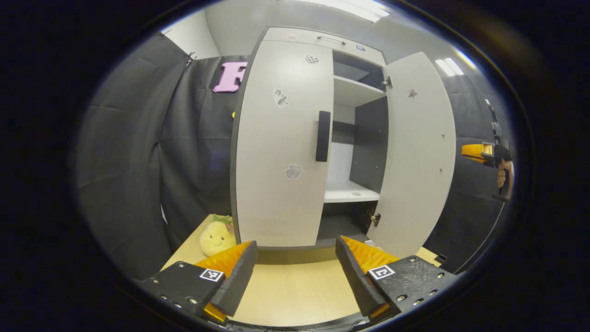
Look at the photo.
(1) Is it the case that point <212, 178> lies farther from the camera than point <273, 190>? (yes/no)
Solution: yes
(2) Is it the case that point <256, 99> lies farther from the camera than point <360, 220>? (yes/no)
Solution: no
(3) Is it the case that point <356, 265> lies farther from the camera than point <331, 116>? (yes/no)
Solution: no
